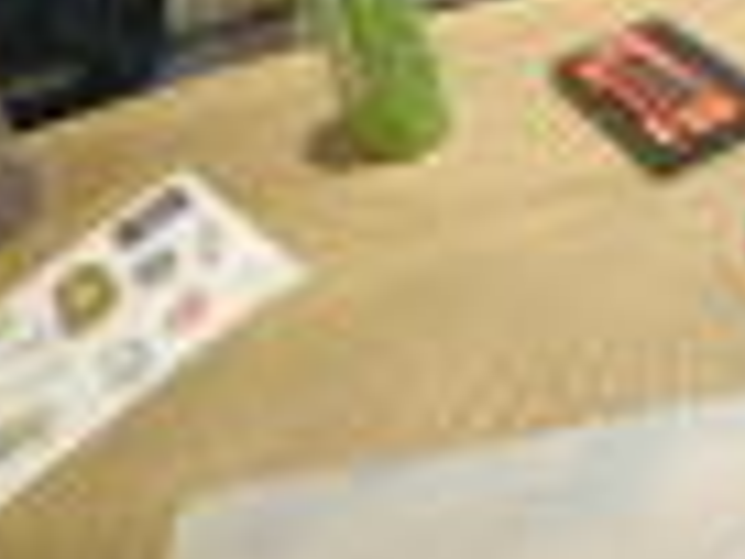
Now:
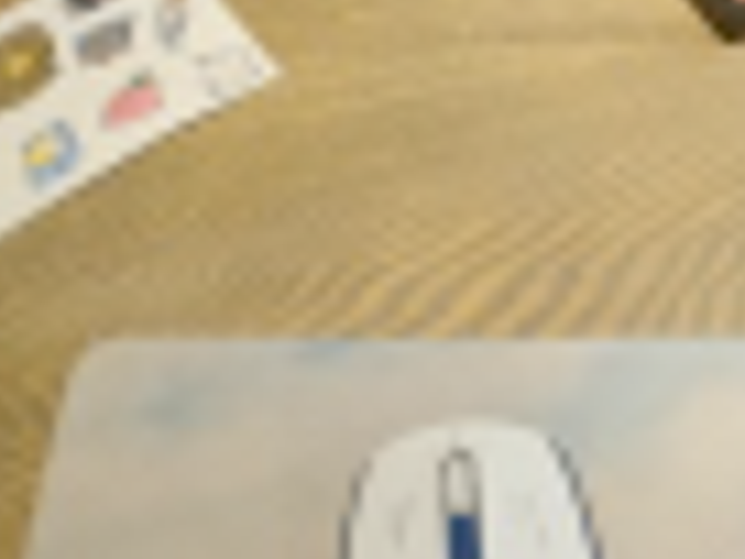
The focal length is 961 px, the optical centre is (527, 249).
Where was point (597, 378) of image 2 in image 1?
[590, 455]
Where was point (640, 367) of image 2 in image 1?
[623, 440]
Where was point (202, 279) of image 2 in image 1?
[269, 438]
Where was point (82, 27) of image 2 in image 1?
[133, 258]
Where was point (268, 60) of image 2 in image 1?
[293, 262]
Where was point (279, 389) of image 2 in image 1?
[343, 508]
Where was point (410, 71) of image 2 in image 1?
[410, 252]
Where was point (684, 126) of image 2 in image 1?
[635, 252]
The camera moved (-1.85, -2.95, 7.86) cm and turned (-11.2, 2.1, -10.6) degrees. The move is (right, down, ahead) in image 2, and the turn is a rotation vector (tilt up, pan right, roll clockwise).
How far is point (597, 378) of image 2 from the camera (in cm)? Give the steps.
In image 1: (590, 455)
Lens distortion: small
Corrected for the turn = (590, 455) rotated by (11.2, -2.1, 10.6) degrees = (533, 270)
Parallax in y = 270 - 378 = -108 px
Pixels from centre = 270 - 249 = 21 px
Depth = (focal length * move down - pixels from centre * move ahead) / parallax = (961 * (-2.95) - 21 * 7.86) / (-108) = (-2834.95 - 165.06) / (-108) = -3000.01 / (-108) = 27.8 cm
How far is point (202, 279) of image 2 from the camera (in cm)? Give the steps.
In image 1: (269, 438)
Lens distortion: too large to triangulate
Depth by eye ~ 31.8 cm
